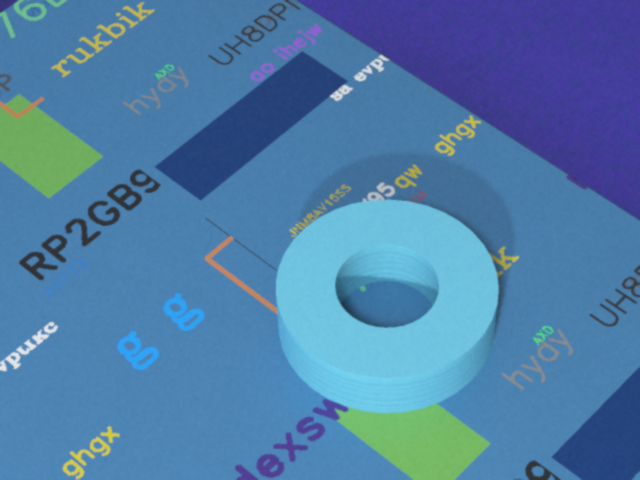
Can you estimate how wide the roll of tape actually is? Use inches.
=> 2.6 inches.
